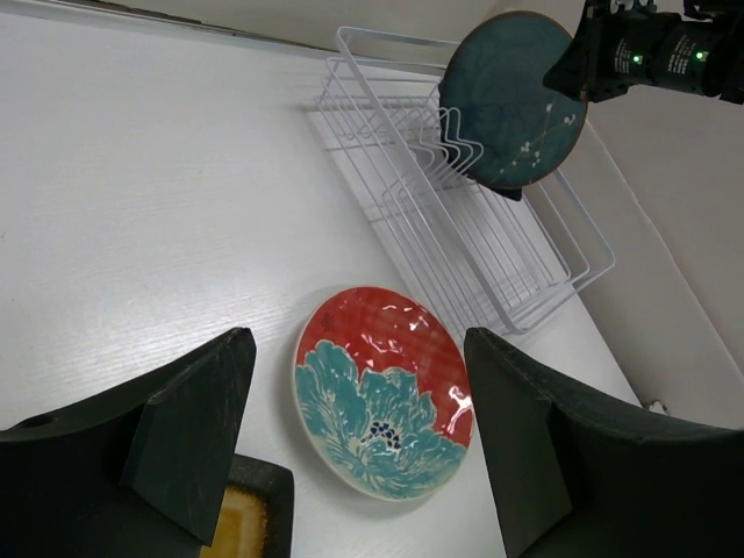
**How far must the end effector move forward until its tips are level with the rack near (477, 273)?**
0.232 metres more.

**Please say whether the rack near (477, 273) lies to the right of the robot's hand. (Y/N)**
Y

